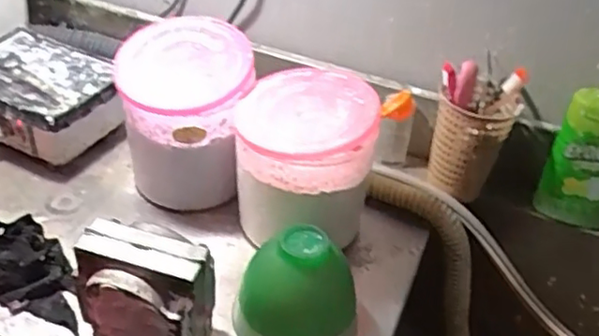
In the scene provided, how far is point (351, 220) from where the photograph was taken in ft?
2.34

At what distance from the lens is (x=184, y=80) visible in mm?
735

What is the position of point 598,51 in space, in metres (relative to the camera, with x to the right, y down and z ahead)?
(0.335, -0.130, 0.705)

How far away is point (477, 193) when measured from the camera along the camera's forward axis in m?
0.83

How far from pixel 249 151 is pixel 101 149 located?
262mm

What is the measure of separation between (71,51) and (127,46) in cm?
10.5

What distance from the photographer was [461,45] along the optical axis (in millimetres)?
791

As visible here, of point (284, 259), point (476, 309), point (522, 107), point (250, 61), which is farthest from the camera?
point (476, 309)

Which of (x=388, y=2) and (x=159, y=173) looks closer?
(x=388, y=2)

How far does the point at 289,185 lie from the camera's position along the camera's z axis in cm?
65.7

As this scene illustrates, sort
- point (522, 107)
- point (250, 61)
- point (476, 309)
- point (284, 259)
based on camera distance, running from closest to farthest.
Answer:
point (284, 259), point (250, 61), point (522, 107), point (476, 309)

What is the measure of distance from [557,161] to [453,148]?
12.6cm

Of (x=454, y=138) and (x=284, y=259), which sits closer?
(x=284, y=259)

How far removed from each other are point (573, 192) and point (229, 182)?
1.385 feet

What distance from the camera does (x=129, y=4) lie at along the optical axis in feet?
3.26

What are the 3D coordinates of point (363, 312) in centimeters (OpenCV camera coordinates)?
(6.8, 15.5, 68.1)

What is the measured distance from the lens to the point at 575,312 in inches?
34.77

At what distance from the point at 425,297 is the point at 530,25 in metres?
0.37

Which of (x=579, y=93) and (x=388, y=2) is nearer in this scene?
(x=388, y=2)

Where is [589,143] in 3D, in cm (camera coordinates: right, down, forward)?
(33.7, -2.8, 73.4)

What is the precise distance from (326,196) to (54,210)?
333mm

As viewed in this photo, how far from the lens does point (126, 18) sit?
3.095ft

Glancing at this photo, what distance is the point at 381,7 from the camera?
0.67m
